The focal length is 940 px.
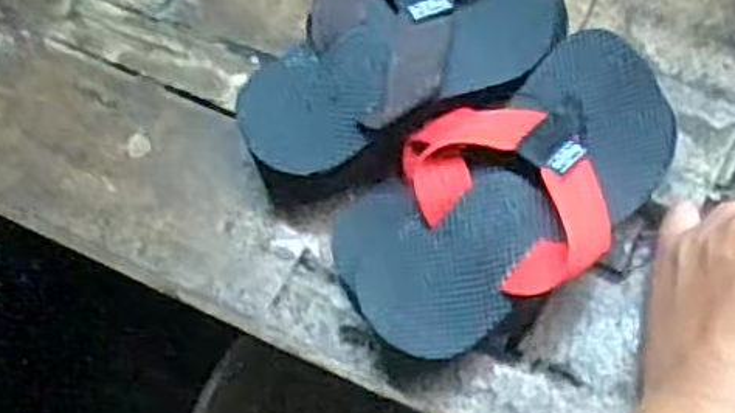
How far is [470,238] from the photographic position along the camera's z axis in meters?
0.415

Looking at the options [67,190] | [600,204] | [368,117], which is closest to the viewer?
[600,204]

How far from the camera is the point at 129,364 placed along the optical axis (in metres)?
1.226

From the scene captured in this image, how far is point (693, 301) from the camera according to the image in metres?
0.381

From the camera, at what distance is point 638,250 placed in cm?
44.2

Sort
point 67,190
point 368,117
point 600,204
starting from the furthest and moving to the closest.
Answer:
point 67,190 > point 368,117 > point 600,204

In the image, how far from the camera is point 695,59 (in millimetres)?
483

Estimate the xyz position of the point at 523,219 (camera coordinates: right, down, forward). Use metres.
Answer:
(0.069, 0.006, 0.409)

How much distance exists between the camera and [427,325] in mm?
408

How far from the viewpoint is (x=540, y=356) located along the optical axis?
424 millimetres

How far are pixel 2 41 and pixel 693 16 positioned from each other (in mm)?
375

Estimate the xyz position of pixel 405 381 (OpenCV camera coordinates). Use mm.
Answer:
(18, 80, 428)

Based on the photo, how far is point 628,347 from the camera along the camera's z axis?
16.49 inches

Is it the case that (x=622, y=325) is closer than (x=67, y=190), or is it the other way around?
(x=622, y=325)

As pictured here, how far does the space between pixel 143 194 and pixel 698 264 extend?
0.274 metres

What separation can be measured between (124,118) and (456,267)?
20.3cm

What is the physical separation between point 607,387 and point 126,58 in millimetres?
309

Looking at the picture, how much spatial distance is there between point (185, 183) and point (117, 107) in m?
0.060

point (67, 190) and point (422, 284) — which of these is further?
point (67, 190)

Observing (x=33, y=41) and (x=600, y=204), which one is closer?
(x=600, y=204)

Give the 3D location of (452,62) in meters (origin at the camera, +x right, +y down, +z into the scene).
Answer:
(0.040, -0.067, 0.440)

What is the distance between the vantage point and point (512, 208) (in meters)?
0.412

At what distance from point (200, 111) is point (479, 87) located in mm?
152
